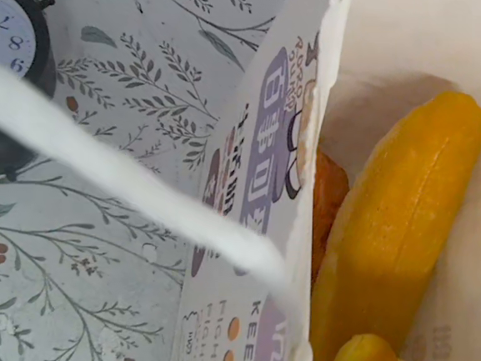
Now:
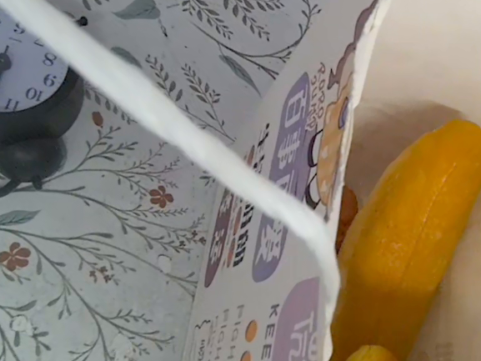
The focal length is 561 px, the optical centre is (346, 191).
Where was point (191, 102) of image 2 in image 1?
[171, 82]
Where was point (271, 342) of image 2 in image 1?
[253, 342]
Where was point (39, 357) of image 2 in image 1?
[22, 356]
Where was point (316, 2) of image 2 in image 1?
out of view
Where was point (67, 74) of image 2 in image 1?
[35, 58]
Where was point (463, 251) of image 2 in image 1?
[459, 232]
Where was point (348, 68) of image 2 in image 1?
[318, 45]
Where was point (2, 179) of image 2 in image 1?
out of view
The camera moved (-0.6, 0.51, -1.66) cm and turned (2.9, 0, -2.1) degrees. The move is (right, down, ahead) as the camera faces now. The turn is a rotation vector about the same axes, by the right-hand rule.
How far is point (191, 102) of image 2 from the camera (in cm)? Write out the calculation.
Same point in image 1: (171, 82)
Lens distortion: small, but non-square pixels can throw off triangulation
Estimated depth ≈ 40.2 cm
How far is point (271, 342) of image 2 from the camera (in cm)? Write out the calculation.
Same point in image 1: (253, 342)
Lens distortion: small, but non-square pixels can throw off triangulation
Estimated depth ≈ 15.9 cm
